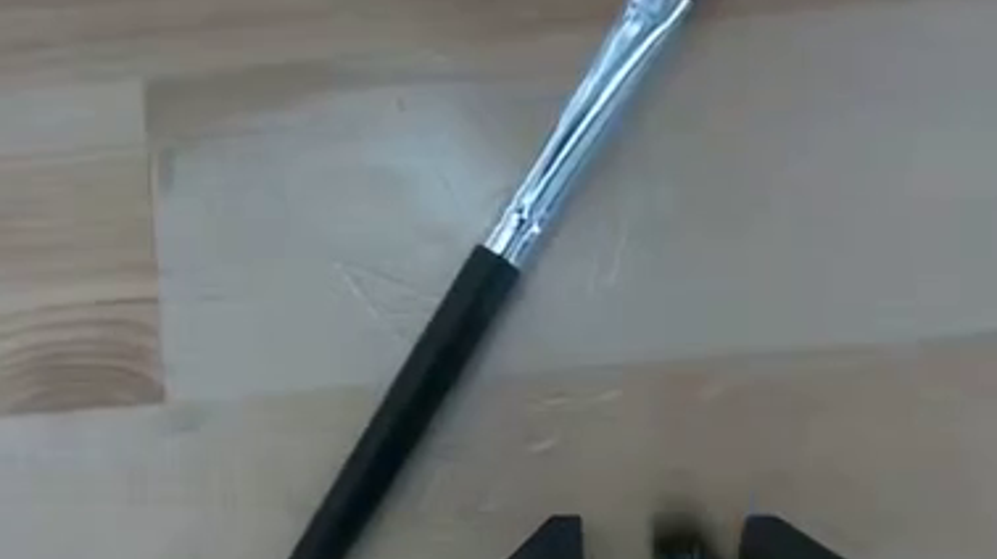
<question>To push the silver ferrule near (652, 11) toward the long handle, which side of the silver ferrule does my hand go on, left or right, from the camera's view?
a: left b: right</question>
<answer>b</answer>
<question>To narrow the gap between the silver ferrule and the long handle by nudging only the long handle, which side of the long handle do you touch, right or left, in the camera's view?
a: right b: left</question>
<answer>b</answer>
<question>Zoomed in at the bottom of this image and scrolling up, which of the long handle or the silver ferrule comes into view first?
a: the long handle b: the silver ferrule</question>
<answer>a</answer>
